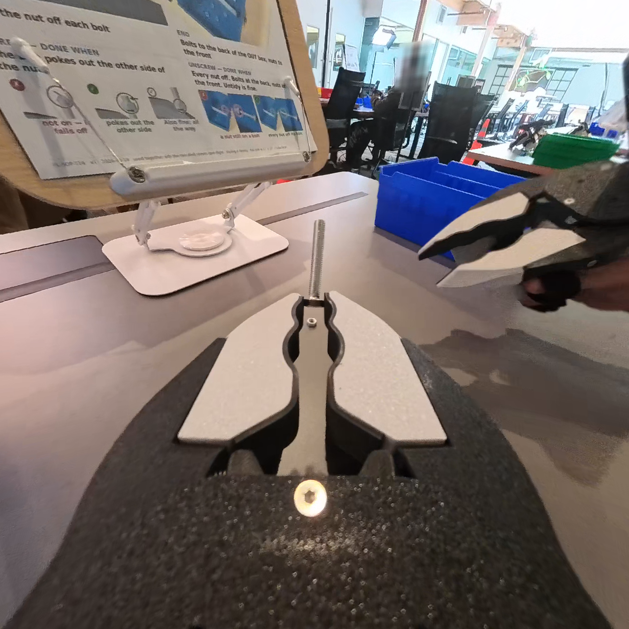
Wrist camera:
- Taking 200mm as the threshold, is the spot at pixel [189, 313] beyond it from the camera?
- yes
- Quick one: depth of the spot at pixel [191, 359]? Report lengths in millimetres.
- approx. 242mm
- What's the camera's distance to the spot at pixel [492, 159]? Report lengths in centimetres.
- approx. 141cm
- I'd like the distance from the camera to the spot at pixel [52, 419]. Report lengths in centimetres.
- approx. 19cm
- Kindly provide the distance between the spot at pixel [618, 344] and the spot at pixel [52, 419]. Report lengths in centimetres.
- approx. 56cm
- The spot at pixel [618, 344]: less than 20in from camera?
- yes
